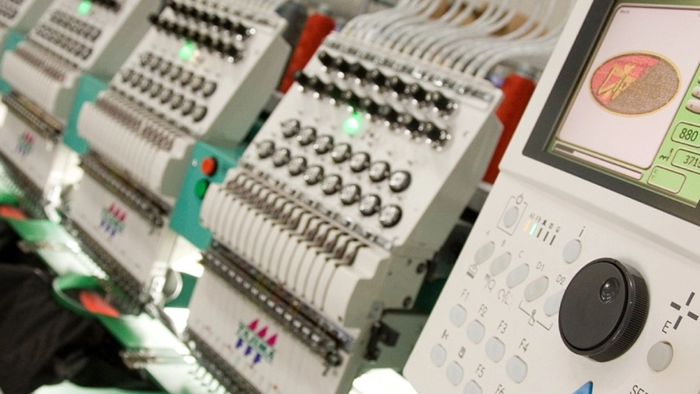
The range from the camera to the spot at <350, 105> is 97 centimetres.
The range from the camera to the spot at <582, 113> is 62 centimetres.
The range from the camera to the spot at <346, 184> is 92 centimetres.
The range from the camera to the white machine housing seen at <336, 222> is 90 centimetres.
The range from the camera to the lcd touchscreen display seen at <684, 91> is 57 centimetres.
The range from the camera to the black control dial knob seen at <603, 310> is 54 centimetres.
